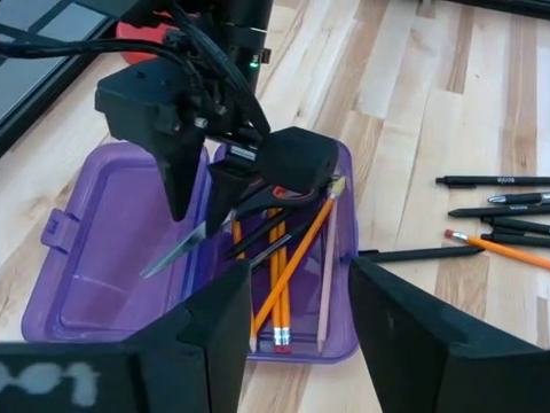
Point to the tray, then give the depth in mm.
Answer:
[342,230], 363 mm

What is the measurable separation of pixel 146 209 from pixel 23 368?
36.7 centimetres

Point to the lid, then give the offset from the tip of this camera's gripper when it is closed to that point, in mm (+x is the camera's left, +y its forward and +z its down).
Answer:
(118,230), offset (166, 262, 4)

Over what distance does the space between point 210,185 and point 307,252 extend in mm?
117

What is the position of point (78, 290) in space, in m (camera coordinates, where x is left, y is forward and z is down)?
(0.180, 0.335, 0.077)

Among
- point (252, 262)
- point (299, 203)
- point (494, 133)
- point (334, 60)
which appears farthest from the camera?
point (334, 60)

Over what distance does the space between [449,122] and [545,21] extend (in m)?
0.296

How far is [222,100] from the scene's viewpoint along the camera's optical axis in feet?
0.773

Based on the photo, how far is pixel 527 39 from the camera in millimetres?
550

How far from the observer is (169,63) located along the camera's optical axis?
23.0 cm

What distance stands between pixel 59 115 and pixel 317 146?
374mm

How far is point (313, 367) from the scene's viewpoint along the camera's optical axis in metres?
0.308

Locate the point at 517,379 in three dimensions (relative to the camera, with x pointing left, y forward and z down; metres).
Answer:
(-0.029, 0.045, 0.021)

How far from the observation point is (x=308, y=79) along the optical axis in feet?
1.626

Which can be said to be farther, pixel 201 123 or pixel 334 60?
pixel 334 60

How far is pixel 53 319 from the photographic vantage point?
0.318 m

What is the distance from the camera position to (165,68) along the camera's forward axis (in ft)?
0.750

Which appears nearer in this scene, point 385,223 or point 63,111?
point 385,223

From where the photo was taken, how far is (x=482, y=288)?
345 mm
